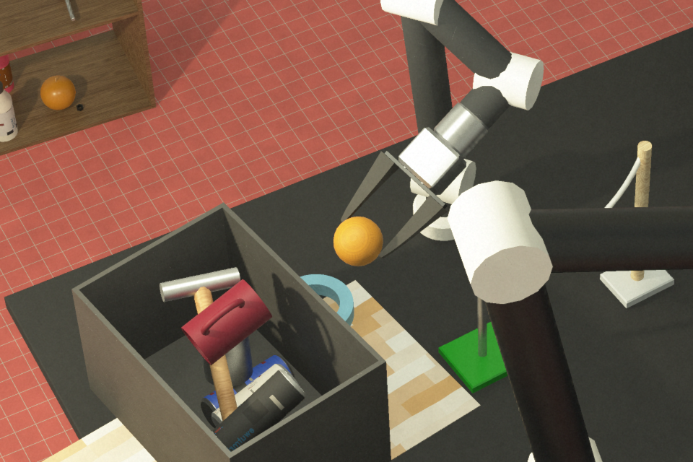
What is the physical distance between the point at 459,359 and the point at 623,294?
0.271 meters

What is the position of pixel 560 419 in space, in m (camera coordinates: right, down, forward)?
(0.266, 0.234, 3.242)

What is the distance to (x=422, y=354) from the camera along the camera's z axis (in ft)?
12.511

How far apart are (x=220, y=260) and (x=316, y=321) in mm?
227

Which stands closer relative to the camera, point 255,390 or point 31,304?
point 255,390

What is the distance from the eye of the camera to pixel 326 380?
372.3 cm

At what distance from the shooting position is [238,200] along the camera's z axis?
5.069 m

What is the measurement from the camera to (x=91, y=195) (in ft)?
16.712

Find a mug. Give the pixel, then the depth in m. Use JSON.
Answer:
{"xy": [227, 322], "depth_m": 3.595}

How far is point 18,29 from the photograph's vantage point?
198.18 inches

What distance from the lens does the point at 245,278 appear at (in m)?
3.790

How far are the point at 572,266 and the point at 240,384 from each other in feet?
2.712

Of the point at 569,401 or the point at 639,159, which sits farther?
the point at 639,159

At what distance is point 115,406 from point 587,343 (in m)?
0.693

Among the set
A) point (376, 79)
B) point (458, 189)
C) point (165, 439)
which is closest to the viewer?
point (165, 439)

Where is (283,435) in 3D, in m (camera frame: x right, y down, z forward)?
(-0.084, 0.272, 3.474)

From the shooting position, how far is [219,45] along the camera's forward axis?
536.4cm

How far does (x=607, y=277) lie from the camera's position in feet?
12.729
